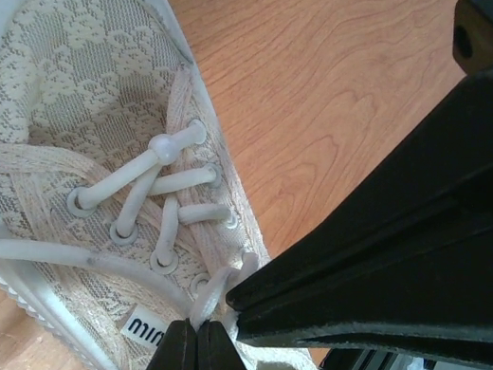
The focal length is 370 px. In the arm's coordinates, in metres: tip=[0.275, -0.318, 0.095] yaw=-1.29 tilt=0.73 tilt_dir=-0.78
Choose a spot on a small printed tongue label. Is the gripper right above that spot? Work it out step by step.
Small printed tongue label: pixel (144, 326)
Where the gripper would land: (144, 311)
Offset right in the picture: about 0.001 m
Offset up in the picture: about -0.005 m
Picture right, in the arm's axes = (cos(yaw), sin(yaw)) = (cos(-1.29), sin(-1.29)) = (0.277, -0.961)
Picture up, in the arm's axes = (-sin(yaw), cos(yaw)) = (0.961, 0.277)
Move = offset right * picture right + offset up * picture up = 0.001 * (0.277, -0.961) + (-0.005) * (0.961, 0.277) = (-0.005, -0.002) m
New position = tip + move = (0.275, -0.318) + (-0.005, -0.002) = (0.270, -0.320) m
Distance to move = sqrt((-0.005)^2 + (-0.002)^2) = 0.005 m
Lined up (within 0.02 m)? 0.005 < 0.02, so yes
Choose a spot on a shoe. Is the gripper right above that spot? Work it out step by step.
Shoe: pixel (62, 138)
Where the gripper would land: (144, 311)
Offset right in the picture: about -0.016 m
Offset up in the picture: about 0.054 m
Picture right, in the arm's axes = (cos(yaw), sin(yaw)) = (cos(-1.29), sin(-1.29)) = (0.277, -0.961)
Picture up, in the arm's axes = (-sin(yaw), cos(yaw)) = (0.961, 0.277)
Move = offset right * picture right + offset up * picture up = -0.016 * (0.277, -0.961) + 0.054 * (0.961, 0.277) = (0.047, 0.030) m
New position = tip + move = (0.275, -0.318) + (0.047, 0.030) = (0.322, -0.288) m
Distance to move = sqrt(0.047^2 + 0.030^2) = 0.056 m
Lined up (within 0.02 m)? 0.056 >= 0.02, so no
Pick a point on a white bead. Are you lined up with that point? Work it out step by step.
White bead: pixel (163, 145)
Where the gripper would land: (144, 311)
Offset right in the picture: about 0.005 m
Offset up in the picture: about 0.051 m
Picture right, in the arm's axes = (cos(yaw), sin(yaw)) = (cos(-1.29), sin(-1.29)) = (0.277, -0.961)
Picture up, in the arm's axes = (-sin(yaw), cos(yaw)) = (0.961, 0.277)
Move = offset right * picture right + offset up * picture up = 0.005 * (0.277, -0.961) + 0.051 * (0.961, 0.277) = (0.050, 0.009) m
New position = tip + move = (0.275, -0.318) + (0.050, 0.009) = (0.325, -0.309) m
Distance to move = sqrt(0.050^2 + 0.009^2) = 0.051 m
Lined up (within 0.02 m)? 0.051 >= 0.02, so no
